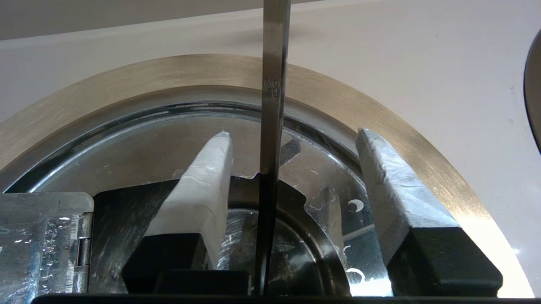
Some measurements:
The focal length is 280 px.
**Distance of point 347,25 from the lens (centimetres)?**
21.1 centimeters

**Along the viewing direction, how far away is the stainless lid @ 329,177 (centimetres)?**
14.8 centimeters

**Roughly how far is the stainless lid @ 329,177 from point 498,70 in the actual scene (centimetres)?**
15.2 centimeters

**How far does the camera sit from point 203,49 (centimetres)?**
19.8 centimeters

